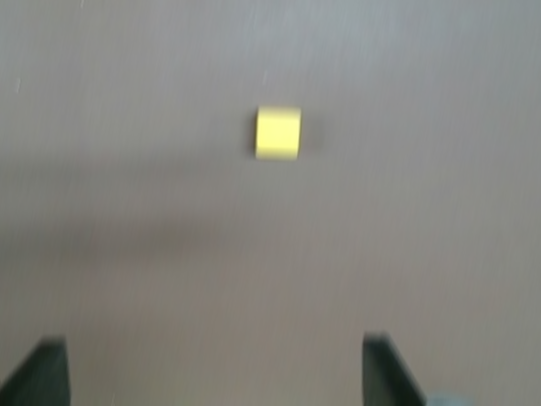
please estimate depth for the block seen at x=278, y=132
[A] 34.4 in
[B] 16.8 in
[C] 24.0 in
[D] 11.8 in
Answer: C
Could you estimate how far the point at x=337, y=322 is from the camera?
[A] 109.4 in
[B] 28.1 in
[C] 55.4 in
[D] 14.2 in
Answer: B
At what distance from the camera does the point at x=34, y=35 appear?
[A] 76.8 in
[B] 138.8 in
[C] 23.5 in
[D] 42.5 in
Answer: C
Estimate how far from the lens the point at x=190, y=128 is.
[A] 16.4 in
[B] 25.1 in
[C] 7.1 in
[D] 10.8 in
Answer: B
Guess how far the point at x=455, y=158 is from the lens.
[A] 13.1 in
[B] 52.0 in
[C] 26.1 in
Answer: C
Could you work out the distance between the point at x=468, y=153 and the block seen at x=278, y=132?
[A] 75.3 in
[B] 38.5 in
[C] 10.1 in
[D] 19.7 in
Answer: C
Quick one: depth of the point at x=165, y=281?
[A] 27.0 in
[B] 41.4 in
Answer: A
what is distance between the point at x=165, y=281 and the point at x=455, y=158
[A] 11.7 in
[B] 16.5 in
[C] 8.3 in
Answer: B
